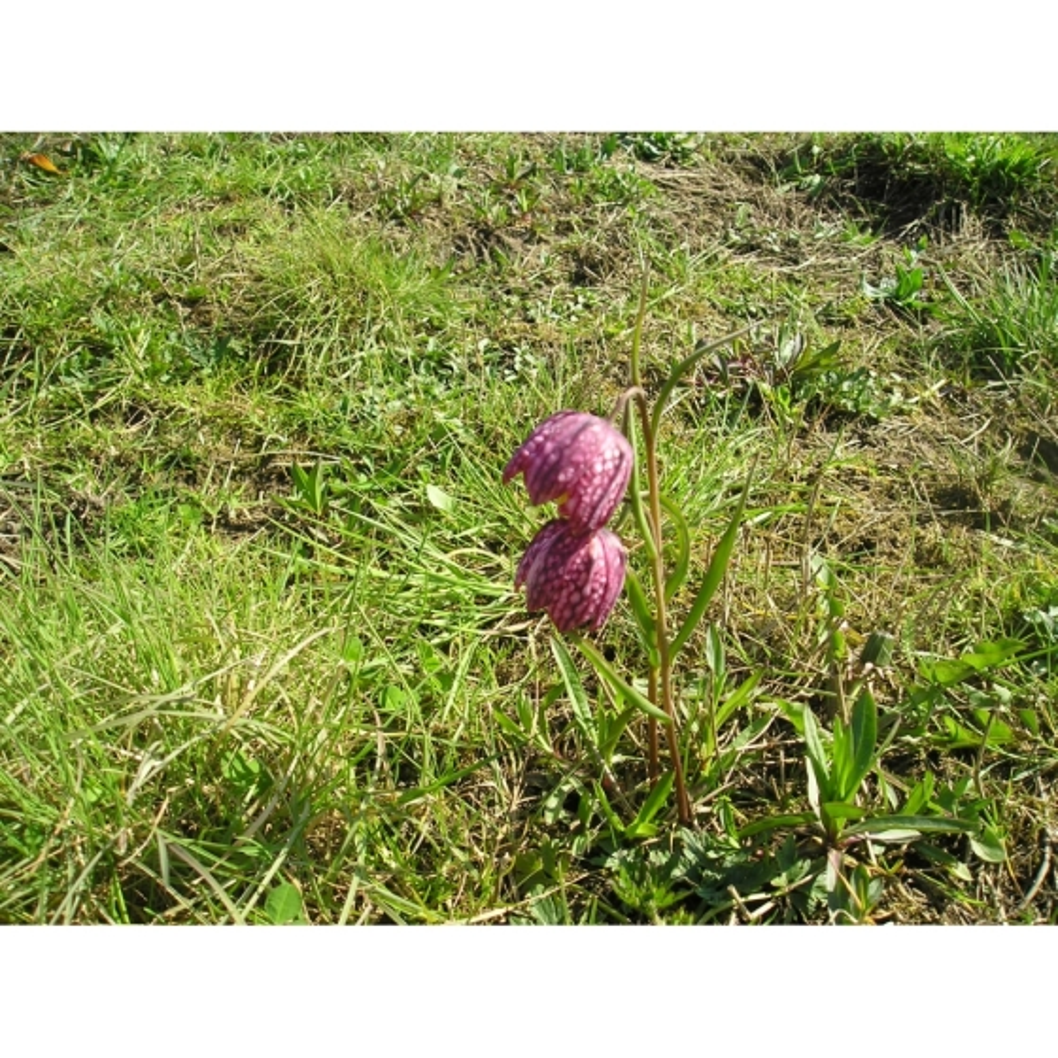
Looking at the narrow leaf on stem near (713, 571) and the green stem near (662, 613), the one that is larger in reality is the green stem.
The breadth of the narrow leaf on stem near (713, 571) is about 0.6 cm.
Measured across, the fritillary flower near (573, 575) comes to 3.4 cm.
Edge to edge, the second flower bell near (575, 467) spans 3.4 cm.
